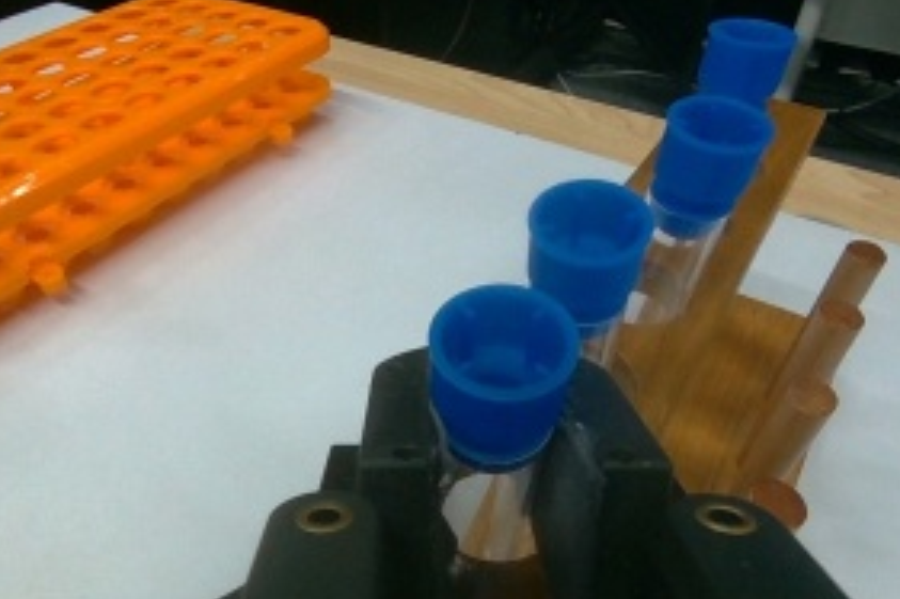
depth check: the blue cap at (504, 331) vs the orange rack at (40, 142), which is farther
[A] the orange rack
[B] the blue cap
A
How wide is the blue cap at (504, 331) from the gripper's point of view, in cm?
1.5cm
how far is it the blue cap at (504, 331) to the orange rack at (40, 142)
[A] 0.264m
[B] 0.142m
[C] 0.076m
A
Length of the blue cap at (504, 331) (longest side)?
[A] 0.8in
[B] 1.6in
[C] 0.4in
A
